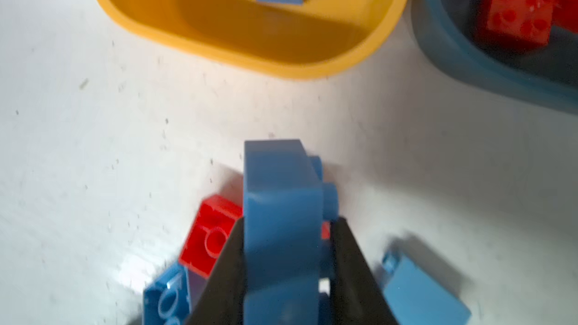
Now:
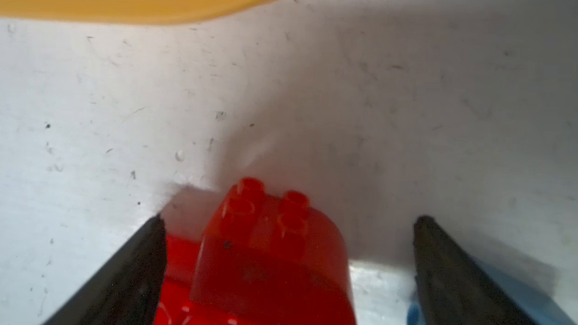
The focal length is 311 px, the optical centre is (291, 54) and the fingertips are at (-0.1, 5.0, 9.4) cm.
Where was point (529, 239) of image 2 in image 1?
[448, 253]
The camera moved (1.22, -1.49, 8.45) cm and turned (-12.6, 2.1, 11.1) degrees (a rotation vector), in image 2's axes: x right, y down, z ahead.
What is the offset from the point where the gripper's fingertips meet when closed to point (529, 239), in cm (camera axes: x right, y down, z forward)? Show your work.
In image 1: (448, 253)
Lens distortion: small
With the camera's turn undone = (448, 253) rotated by (12.6, -2.1, -11.1) degrees = (445, 137)
Parallax in y = 137 - 239 = -102 px
Pixels from centre = 137 - 54 = 83 px
Depth = (focal length × move down - pixels from centre × move ahead) / parallax = (311 × (-1.49) - 83 × 8.45) / (-102) = (-463.39 - 701.35) / (-102) = -1164.74 / (-102) = 11.4 cm
Right of the camera ≈ 8.8 cm
Down from the camera ≈ 6.4 cm
Offset = (right, down, depth) - fingertips = (8.8, 6.4, 11.4) - (-0.1, 5.0, 9.4) = (8.9, 1.4, 2.0) cm
Between the fingers? no
